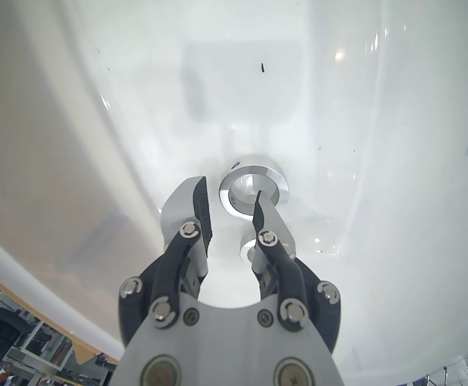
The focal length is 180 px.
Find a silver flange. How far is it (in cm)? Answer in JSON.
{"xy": [251, 174], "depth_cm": 13.0}
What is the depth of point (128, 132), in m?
0.125
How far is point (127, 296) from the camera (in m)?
0.067
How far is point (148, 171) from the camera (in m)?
0.142
